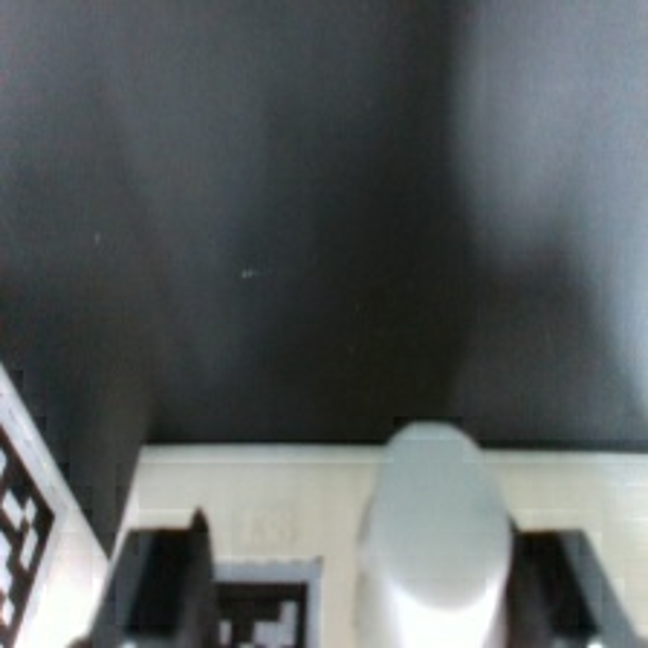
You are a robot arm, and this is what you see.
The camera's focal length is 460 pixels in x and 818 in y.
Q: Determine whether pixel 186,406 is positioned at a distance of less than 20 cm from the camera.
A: Yes.
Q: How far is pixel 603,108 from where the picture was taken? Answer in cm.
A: Depth: 8.0 cm.
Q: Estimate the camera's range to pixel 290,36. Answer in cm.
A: Looks like 7.7 cm.
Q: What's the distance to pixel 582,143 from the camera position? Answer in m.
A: Maybe 0.083 m.
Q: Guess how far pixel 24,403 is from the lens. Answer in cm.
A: I'd say 10.9 cm.
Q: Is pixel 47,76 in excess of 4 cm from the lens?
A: Yes.
